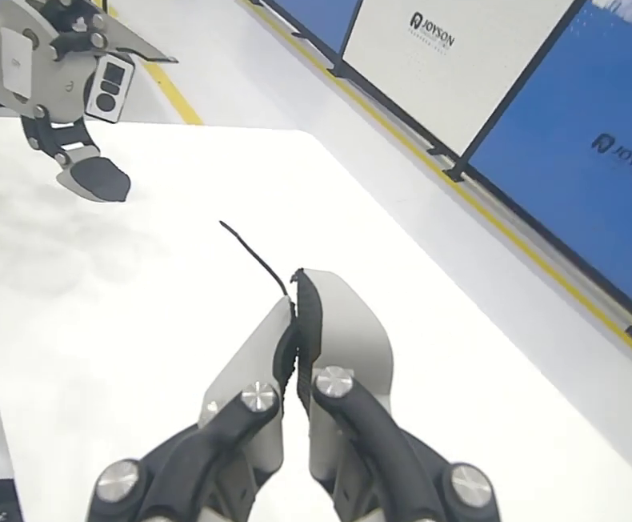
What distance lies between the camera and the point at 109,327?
0.329 meters

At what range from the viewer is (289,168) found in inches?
25.52

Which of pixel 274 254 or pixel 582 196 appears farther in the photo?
pixel 582 196

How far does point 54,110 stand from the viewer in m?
0.278

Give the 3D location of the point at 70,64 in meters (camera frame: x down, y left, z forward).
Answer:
(-0.140, 0.177, 0.270)

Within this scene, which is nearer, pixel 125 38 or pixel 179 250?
pixel 125 38

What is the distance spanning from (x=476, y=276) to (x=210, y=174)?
5.180ft

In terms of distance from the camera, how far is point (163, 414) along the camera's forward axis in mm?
291

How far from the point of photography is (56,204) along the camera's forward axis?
40.8cm

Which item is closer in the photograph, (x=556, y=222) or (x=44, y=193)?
(x=44, y=193)

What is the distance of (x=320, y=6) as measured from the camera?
3096mm

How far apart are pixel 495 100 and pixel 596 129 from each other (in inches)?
21.81

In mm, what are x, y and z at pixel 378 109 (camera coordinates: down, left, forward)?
(-1067, -457, 2771)

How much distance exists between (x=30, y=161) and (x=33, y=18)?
250 mm

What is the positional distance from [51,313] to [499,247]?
84.10 inches

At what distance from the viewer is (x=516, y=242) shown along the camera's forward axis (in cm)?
213.4

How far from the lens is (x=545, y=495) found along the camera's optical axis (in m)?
0.368

